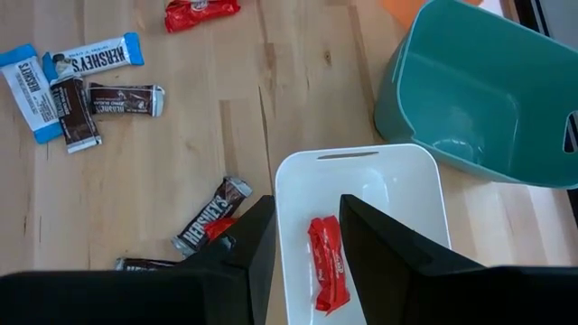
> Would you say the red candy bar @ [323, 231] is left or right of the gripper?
right
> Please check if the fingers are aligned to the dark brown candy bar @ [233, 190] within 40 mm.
no
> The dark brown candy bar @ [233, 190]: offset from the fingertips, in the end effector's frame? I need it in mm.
left by 63, down by 73, forward by 164
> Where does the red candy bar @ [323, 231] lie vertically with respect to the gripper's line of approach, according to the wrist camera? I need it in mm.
down by 107
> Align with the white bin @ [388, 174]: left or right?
right
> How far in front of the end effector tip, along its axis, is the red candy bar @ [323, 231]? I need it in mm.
145
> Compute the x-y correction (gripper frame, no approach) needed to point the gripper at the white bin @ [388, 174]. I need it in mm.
right by 97, down by 67
